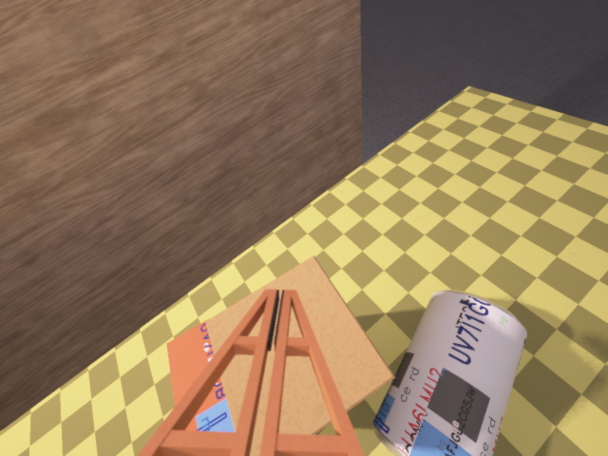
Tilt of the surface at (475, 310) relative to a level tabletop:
12 degrees
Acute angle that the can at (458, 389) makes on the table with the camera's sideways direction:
54 degrees
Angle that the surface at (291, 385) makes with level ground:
0 degrees
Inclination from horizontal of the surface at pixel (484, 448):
45 degrees
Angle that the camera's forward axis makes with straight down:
35 degrees
